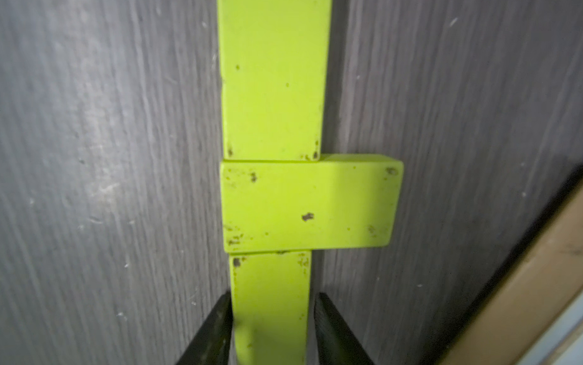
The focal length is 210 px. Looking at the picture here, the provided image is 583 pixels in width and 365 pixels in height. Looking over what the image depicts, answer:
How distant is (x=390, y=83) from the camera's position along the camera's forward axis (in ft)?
0.25

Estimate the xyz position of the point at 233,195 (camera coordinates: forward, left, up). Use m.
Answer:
(0.065, 0.018, -0.004)

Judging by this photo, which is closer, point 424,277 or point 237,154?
point 237,154

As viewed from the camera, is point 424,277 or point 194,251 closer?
point 194,251

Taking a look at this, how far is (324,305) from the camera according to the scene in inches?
3.30

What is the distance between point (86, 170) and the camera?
0.07m

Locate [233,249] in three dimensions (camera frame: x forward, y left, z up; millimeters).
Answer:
(69, 19, -21)

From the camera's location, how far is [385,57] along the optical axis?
0.07 m

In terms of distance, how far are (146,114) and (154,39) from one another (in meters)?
0.02

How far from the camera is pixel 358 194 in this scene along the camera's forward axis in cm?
7.1

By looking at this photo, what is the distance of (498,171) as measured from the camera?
0.09 meters

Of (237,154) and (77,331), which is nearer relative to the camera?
(237,154)

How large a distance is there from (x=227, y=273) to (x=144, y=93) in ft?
0.22

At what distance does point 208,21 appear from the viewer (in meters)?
0.06

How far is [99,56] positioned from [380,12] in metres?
0.09

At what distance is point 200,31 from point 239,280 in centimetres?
7.6

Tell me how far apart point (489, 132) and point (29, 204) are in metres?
0.17

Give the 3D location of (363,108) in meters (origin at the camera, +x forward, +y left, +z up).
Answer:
(0.077, -0.025, 0.024)

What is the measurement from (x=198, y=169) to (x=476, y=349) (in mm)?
137

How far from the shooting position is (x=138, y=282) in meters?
0.08

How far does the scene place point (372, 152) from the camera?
0.08 m
